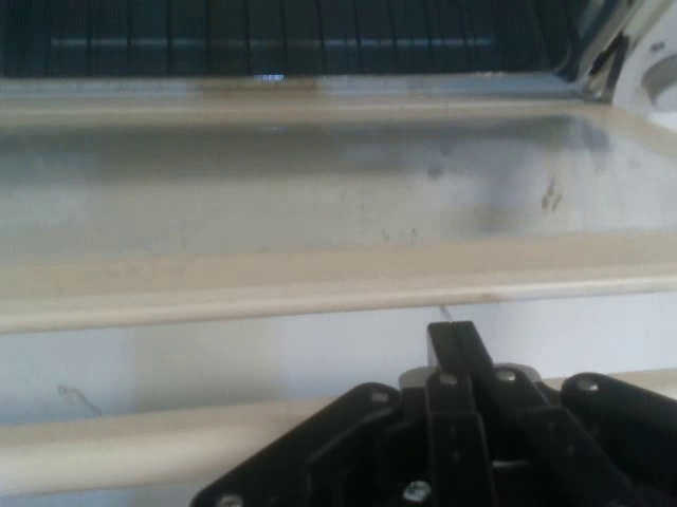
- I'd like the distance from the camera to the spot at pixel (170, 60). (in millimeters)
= 412
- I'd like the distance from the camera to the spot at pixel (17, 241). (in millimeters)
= 372
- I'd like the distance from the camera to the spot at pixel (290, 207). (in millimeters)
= 396
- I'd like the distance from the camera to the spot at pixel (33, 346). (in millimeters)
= 350
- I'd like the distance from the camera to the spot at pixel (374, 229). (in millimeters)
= 397
